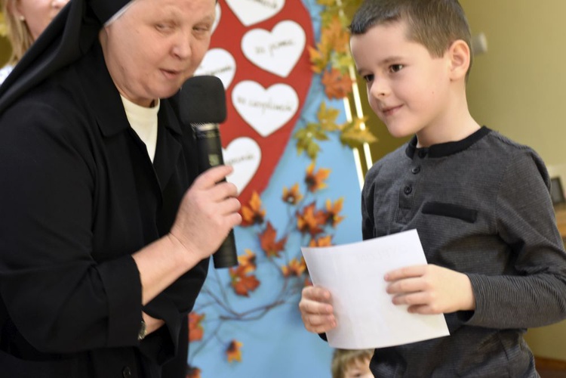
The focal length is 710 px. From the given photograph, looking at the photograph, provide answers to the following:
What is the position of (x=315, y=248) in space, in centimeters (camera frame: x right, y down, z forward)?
(7, 13, 152)

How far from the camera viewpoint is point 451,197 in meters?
1.57

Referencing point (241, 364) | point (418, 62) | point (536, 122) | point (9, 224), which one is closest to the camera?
point (9, 224)

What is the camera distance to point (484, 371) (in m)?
1.49

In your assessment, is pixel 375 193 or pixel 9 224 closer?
pixel 9 224

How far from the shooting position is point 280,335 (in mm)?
3256

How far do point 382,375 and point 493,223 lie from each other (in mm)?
437

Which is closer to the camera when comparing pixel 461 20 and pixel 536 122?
pixel 461 20

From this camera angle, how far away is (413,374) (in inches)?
61.1

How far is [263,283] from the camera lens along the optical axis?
128 inches

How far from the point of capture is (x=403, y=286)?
1409 millimetres

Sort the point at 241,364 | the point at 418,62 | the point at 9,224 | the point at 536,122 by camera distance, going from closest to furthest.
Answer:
the point at 9,224 < the point at 418,62 < the point at 241,364 < the point at 536,122

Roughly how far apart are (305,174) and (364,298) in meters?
1.90

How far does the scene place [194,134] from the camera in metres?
1.63

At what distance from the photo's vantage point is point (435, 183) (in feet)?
5.27

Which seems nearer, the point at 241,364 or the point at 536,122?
the point at 241,364

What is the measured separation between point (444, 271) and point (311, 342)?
195cm

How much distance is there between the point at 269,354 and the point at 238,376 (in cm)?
17

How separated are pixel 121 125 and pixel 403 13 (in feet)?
2.26

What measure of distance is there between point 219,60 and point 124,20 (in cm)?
176

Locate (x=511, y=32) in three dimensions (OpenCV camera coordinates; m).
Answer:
(1.50, -1.02, 4.68)

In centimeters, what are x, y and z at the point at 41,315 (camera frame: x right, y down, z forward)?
(-45, 23, 132)

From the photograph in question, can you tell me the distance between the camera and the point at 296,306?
331cm
